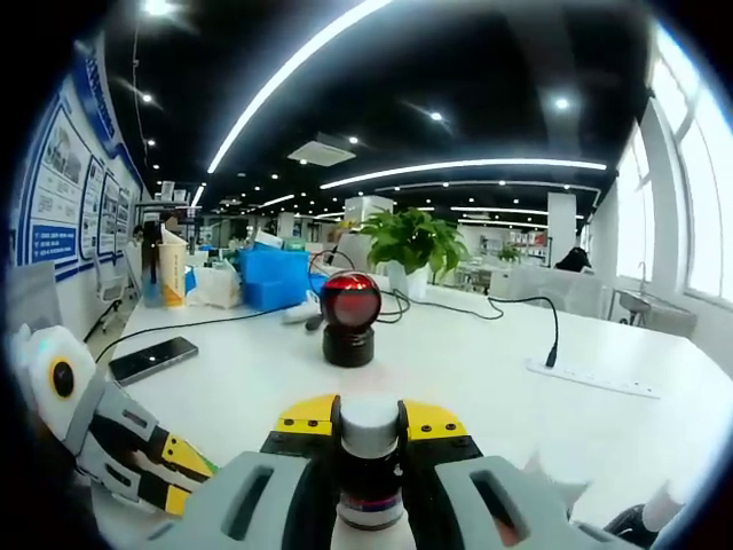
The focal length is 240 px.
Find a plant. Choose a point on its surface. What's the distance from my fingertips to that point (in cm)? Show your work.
Where the fingertips would meet: pixel (397, 380), depth ≈ 12.8 cm
Plant: pixel (414, 240), depth ≈ 74.4 cm
Ahead = object depth - fingertip depth = 74.4 - 12.8 = 61.6 cm
Right of the fingertips ≈ 10.5 cm
Down from the fingertips ≈ -18.5 cm
Straight-line distance = √(ahead² + right² + down²) = √(61.6² + 10.5² + (-18.5)²) = 65.2 cm
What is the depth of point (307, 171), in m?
4.822
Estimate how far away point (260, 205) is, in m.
5.296
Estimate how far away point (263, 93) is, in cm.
187.4
